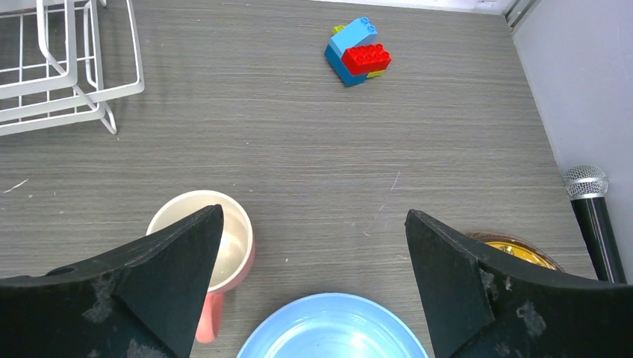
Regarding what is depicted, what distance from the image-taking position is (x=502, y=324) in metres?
0.073

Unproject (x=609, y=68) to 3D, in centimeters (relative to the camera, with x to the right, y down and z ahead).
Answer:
(37.5, -14.4, 41.2)

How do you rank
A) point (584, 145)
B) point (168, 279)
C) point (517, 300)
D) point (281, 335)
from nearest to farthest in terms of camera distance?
1. point (517, 300)
2. point (168, 279)
3. point (281, 335)
4. point (584, 145)

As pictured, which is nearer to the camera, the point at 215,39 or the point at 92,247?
the point at 92,247

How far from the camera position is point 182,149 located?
0.391 meters

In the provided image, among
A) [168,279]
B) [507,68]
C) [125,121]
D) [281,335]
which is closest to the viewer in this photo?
[168,279]

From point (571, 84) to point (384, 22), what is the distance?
0.955 ft

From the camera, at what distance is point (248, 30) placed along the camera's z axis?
1.562 feet

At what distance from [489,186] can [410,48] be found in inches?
9.45

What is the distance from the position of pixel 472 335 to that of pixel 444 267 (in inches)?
0.92

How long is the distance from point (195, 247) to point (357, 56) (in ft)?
1.223

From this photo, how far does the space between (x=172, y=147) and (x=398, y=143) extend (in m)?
0.287

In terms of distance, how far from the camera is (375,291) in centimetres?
35.0

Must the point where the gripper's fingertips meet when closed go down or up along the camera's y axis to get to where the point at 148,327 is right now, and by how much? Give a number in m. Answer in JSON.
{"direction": "down", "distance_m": 0.023}

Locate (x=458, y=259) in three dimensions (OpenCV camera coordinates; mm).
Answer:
(41, 23, 94)

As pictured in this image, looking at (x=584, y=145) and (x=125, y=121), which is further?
(x=584, y=145)

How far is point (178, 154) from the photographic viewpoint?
38.8 centimetres

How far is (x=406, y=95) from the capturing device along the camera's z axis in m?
0.460

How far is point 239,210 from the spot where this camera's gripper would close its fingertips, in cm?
13.4

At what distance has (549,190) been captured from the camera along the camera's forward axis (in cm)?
42.5

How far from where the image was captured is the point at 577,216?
0.421 metres

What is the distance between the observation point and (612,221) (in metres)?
0.409

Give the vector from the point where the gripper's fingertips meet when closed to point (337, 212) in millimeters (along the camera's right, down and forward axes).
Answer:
(26, 21, 231)

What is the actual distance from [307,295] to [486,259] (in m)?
0.280

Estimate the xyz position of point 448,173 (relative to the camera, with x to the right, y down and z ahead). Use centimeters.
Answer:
(16.8, -0.9, 41.8)

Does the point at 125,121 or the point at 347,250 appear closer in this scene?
the point at 347,250

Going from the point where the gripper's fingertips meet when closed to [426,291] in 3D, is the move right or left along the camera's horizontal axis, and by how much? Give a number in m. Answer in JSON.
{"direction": "right", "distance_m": 0.044}
